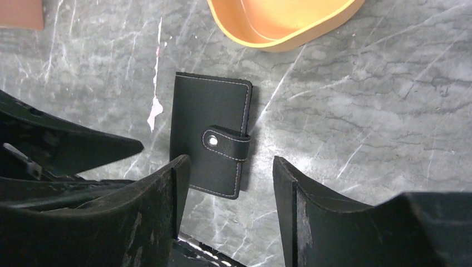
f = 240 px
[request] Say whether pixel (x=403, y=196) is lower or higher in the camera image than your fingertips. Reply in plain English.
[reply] Pixel (x=403, y=196) is lower in the camera image.
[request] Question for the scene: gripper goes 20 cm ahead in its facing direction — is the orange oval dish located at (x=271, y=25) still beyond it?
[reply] no
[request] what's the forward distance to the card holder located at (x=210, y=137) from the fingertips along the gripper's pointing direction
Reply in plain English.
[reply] About 4.7 cm, forward only.
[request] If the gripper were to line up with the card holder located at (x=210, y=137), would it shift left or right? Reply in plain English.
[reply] For the card holder located at (x=210, y=137), it's left.
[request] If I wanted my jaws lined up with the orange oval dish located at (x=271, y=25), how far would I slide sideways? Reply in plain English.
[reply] I'd say 2.9 cm right.
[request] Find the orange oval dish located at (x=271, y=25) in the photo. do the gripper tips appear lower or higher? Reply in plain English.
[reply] In the photo, the gripper tips appear lower than the orange oval dish located at (x=271, y=25).
